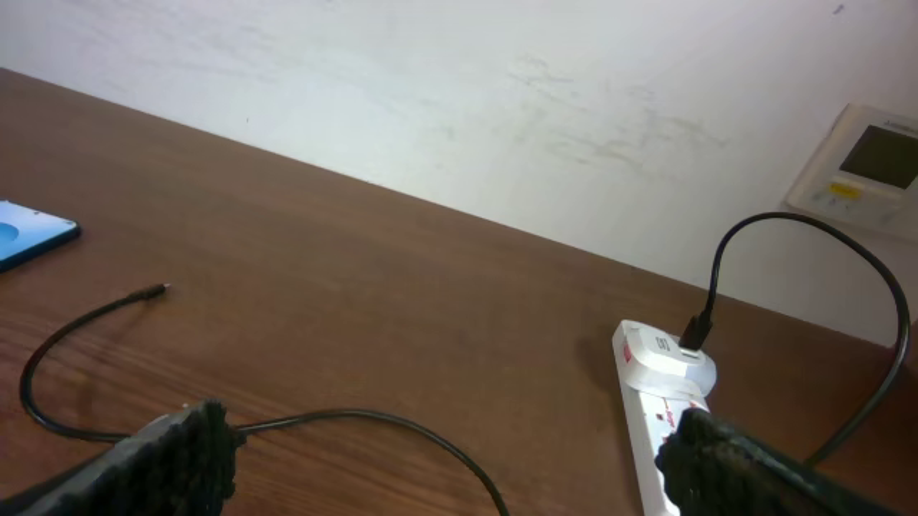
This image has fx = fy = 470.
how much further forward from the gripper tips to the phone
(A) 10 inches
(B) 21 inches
A
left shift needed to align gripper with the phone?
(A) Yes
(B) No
A
